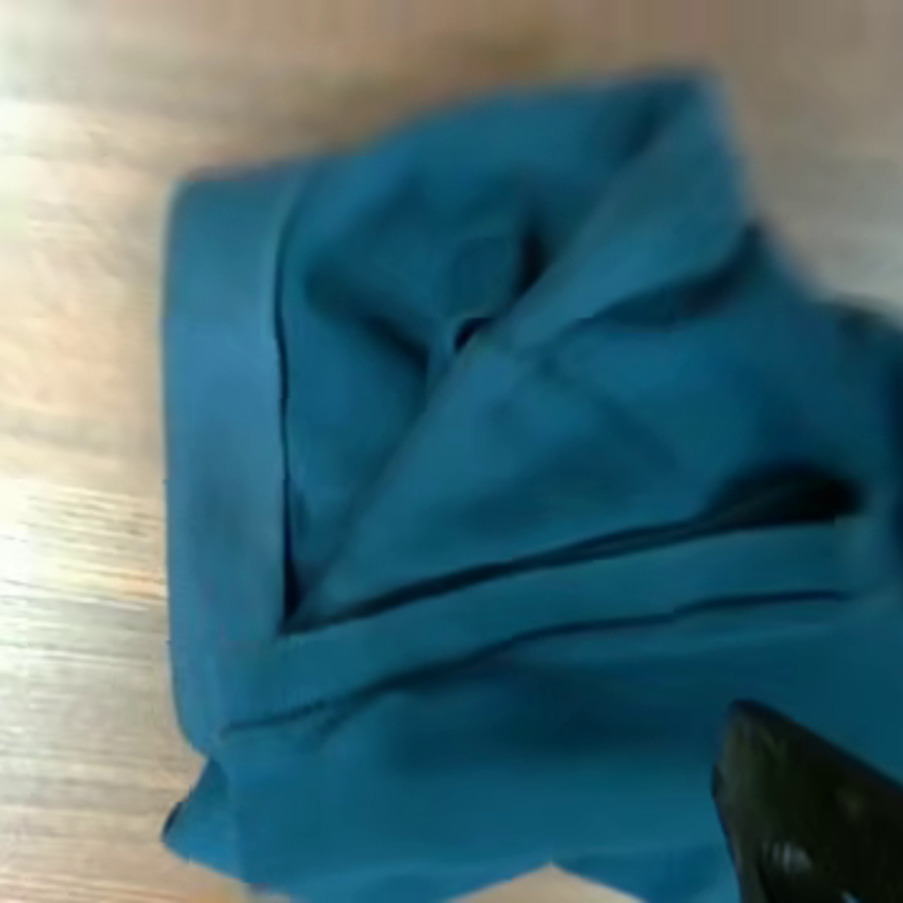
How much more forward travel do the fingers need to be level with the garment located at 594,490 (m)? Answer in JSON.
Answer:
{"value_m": 0.108}
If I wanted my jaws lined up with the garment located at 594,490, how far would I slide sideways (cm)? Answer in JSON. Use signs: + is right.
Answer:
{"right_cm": 6.1}
